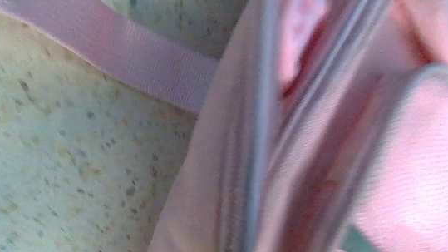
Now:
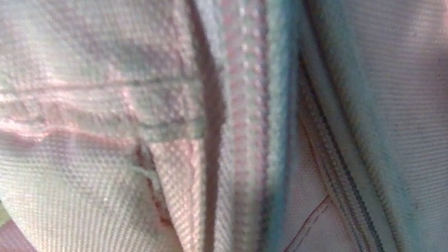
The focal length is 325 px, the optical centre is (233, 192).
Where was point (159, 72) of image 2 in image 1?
out of view
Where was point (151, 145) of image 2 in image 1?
out of view
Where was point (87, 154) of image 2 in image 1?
out of view
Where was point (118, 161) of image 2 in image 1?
out of view
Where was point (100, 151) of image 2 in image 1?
out of view
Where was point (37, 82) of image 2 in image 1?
out of view
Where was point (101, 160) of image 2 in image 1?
out of view
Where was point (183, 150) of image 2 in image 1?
out of view
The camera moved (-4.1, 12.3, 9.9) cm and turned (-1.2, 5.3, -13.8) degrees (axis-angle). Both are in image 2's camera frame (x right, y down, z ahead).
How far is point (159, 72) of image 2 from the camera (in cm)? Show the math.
Match in image 1: out of view, so can't triangulate
Depth by eye ≈ 5.4 cm
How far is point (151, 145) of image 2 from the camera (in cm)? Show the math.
Match in image 1: out of view, so can't triangulate
Depth by eye ≈ 5.9 cm
